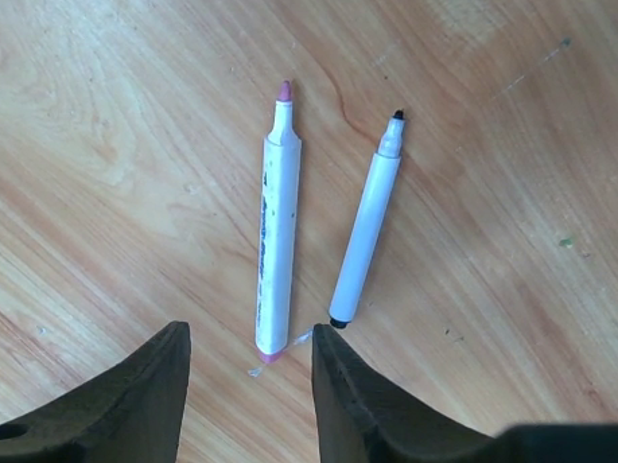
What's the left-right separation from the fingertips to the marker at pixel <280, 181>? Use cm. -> right: 0.9
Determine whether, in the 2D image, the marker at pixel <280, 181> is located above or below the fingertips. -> above
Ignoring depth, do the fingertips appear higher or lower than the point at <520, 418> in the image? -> higher
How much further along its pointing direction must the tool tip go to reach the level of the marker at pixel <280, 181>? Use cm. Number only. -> 5.8
